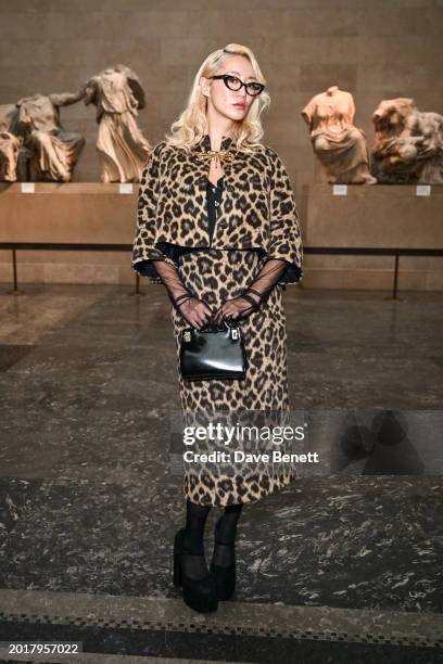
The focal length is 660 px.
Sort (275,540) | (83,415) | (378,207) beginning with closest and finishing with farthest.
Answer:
1. (275,540)
2. (83,415)
3. (378,207)

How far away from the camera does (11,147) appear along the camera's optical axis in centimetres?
968

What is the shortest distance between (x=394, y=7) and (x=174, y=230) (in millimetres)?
13288

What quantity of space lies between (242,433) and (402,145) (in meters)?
8.28

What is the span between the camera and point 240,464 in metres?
2.08

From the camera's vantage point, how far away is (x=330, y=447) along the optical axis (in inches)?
146

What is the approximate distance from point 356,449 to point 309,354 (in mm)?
2044

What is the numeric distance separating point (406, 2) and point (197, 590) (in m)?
13.8

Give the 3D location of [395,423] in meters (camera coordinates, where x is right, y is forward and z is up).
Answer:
(1.07, 4.03, -0.56)

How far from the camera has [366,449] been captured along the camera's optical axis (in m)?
3.61

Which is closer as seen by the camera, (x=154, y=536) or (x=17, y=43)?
(x=154, y=536)

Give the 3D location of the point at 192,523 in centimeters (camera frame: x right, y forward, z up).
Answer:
(-10, 218, -64)

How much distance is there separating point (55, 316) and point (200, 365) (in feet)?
18.4

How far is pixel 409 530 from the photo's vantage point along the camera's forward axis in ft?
9.01

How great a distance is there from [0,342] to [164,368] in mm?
1767

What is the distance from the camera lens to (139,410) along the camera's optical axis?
4176 millimetres

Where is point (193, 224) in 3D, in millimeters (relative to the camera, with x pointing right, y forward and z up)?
(-83, 1971, 324)

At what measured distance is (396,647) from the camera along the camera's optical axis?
2.04 m

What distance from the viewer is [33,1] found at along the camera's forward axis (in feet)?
44.6

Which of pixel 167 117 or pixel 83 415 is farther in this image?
pixel 167 117

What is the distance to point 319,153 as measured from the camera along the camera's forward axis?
953 cm

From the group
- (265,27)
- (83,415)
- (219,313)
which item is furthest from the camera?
(265,27)
